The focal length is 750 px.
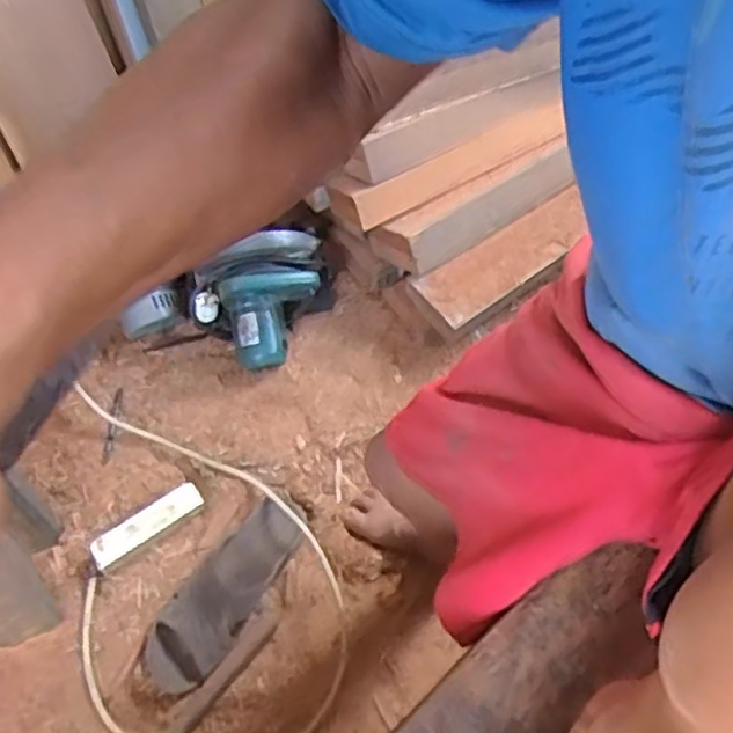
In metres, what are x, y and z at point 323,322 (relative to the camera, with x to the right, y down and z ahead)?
(-0.075, -0.085, 1.392)

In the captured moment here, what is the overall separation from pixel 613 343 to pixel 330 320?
3.199 ft

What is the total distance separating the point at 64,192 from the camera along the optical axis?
21.3 centimetres

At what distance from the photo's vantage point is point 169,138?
0.238 meters

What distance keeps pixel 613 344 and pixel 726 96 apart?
0.229 m

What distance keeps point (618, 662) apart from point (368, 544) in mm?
703

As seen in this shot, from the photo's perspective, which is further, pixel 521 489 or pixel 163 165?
pixel 521 489

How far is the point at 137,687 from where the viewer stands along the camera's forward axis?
1.127 m

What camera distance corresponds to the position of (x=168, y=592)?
3.901 ft

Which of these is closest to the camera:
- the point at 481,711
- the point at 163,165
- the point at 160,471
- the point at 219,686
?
the point at 163,165

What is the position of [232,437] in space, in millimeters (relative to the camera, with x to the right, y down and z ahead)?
(-214, 108, 1272)

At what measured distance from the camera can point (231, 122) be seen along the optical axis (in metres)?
0.251

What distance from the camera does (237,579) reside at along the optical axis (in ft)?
3.803

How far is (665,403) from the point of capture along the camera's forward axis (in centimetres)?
41.0

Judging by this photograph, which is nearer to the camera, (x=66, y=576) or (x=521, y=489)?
(x=521, y=489)

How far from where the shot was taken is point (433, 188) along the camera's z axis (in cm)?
129.5

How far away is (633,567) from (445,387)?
222 mm

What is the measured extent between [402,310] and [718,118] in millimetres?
1158

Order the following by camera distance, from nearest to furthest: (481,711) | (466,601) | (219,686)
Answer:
(481,711), (466,601), (219,686)

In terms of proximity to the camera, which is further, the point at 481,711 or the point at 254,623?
the point at 254,623

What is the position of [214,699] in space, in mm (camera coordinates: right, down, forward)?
(-198, 437, 1104)

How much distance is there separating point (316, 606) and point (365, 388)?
0.353m

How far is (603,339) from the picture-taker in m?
0.466
